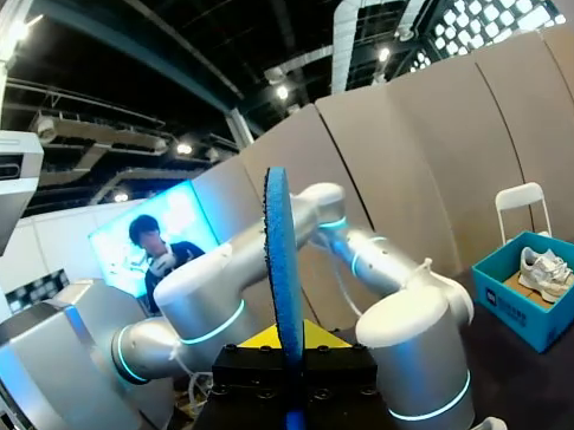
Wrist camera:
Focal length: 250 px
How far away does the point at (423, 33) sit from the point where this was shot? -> 4.01m
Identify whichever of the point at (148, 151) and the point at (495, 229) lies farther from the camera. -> the point at (148, 151)
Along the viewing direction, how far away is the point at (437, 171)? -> 1.65m
